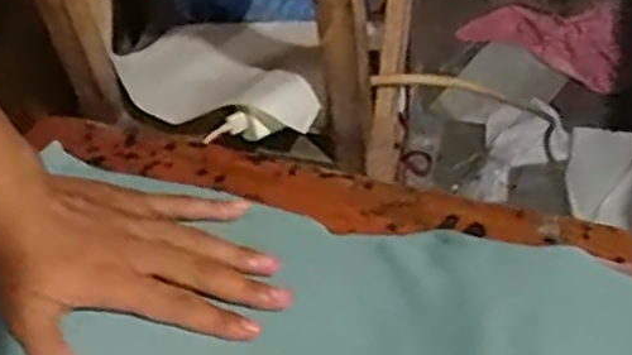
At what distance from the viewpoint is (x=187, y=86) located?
2.558 feet

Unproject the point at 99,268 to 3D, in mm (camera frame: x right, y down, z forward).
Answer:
(-125, 53, 470)

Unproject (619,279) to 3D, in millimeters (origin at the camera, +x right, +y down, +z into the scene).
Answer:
(183, 62, 483)

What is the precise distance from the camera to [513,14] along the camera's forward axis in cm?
180.8

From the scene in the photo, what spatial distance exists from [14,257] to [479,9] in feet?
5.240

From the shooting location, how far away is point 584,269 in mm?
485

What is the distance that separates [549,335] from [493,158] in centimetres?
110.3

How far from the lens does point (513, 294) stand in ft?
1.564

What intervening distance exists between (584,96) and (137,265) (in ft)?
4.651

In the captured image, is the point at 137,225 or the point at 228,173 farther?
the point at 228,173

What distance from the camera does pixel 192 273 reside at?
0.480m

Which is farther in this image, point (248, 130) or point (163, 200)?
point (248, 130)

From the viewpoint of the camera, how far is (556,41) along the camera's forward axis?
67.91 inches

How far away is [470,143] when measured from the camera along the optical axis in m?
1.654

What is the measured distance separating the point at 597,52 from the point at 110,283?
55.62 inches

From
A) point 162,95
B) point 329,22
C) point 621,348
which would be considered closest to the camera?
point 621,348

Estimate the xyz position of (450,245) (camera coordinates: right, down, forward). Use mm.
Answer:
(84, 42, 500)

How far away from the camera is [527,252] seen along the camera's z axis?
48.8 centimetres

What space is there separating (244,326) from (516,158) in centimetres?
112.5

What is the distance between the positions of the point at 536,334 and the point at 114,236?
25.4 cm

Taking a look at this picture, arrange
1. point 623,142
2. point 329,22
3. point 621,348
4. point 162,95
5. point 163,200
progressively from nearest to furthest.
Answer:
point 621,348 → point 163,200 → point 329,22 → point 162,95 → point 623,142

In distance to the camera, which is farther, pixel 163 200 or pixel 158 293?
pixel 163 200

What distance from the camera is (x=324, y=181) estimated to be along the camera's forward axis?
56.4 centimetres
